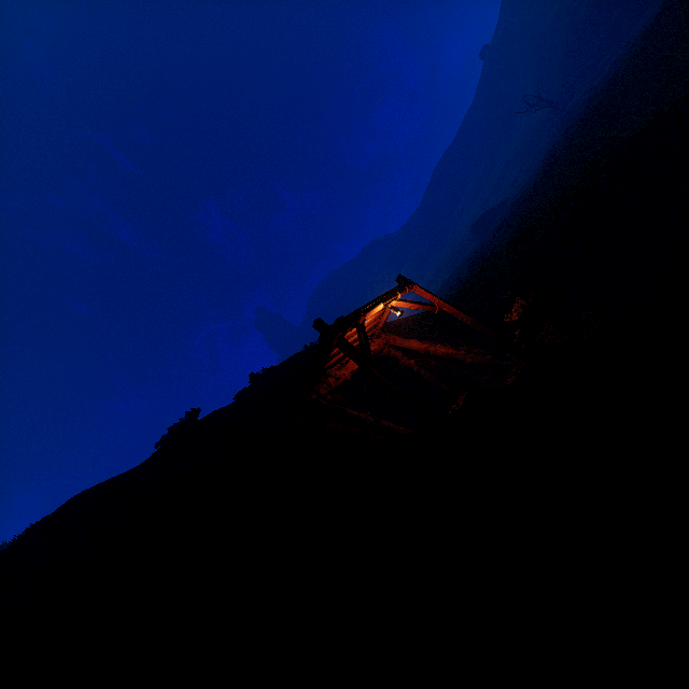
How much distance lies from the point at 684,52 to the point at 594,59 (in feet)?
118

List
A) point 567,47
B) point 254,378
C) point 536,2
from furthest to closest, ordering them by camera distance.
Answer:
point 536,2 > point 567,47 > point 254,378

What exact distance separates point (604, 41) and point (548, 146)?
11.8 m

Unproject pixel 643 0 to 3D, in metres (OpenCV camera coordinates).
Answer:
(29.76, -34.26, 34.31)

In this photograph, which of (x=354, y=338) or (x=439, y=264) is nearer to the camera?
(x=354, y=338)

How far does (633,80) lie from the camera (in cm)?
1956

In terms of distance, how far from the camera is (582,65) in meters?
45.0

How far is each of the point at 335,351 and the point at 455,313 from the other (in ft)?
14.3

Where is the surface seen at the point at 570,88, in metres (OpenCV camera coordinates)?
(31.96, -36.23, 48.81)

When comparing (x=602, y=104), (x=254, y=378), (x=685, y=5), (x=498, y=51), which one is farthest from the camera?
(x=498, y=51)

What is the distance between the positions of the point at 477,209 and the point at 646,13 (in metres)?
38.4

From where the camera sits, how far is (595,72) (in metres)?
41.2

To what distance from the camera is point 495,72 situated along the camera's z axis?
244 feet

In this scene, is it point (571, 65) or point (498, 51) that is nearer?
point (571, 65)

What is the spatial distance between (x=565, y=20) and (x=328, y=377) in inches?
2720

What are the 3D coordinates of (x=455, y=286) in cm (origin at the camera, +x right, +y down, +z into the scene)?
(1142, -590, 3531)

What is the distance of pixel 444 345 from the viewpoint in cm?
1214

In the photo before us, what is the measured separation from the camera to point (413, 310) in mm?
76875

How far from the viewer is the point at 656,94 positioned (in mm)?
17531

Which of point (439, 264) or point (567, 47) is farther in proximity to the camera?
point (439, 264)

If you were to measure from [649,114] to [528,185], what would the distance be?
23.5 meters

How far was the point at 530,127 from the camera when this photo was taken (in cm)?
5938

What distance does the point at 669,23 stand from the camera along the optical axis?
63.0 feet
